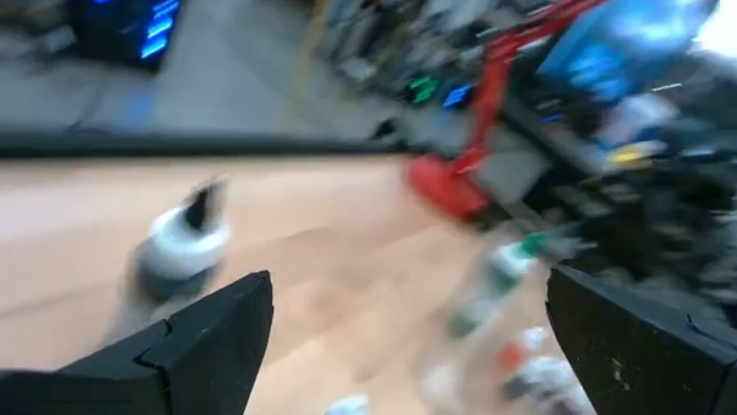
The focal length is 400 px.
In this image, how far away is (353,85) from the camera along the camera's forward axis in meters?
4.615

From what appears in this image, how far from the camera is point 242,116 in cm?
258.6

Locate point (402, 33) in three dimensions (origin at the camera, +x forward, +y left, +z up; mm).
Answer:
(4321, -374, 1891)

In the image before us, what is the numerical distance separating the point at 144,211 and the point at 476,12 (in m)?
4.326

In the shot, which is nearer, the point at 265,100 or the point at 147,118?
the point at 147,118

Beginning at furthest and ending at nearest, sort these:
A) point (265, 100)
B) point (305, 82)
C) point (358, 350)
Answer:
point (305, 82)
point (265, 100)
point (358, 350)

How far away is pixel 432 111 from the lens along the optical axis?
4.435 m

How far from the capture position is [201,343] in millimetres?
69

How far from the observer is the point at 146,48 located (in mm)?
2282

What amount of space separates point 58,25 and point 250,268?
2.414 m

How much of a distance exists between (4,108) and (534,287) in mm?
2025

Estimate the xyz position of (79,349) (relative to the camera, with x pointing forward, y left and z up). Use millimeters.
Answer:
(199, 147, -72)

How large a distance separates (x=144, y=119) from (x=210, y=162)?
1.908 meters

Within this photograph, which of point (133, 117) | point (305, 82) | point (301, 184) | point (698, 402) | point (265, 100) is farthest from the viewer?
point (305, 82)

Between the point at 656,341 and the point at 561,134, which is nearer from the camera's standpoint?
the point at 656,341

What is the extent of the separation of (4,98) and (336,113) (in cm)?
237.8

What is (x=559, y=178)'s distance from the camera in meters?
1.052

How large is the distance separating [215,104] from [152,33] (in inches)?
19.72

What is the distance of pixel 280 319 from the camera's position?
28.5 centimetres

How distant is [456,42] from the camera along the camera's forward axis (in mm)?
4105

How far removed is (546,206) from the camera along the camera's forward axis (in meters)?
1.068

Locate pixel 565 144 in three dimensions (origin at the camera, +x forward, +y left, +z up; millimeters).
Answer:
(1101, -551, 176)

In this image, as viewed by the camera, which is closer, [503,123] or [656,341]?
[656,341]
